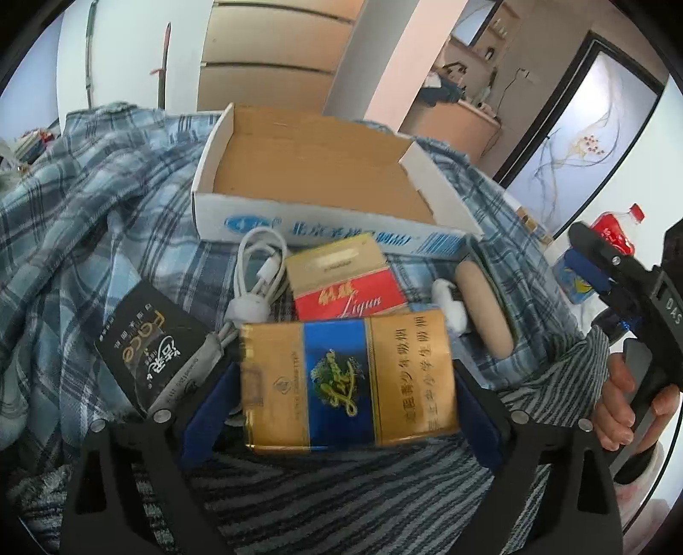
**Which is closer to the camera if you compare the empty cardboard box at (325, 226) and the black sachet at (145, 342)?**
The black sachet

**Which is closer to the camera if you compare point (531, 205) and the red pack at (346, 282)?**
The red pack at (346, 282)

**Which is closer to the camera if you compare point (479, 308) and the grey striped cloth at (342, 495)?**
The grey striped cloth at (342, 495)

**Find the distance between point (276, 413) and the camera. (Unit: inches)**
Around 3 inches

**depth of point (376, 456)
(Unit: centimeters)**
Around 10 centimeters

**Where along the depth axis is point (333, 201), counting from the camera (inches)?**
Around 9 inches

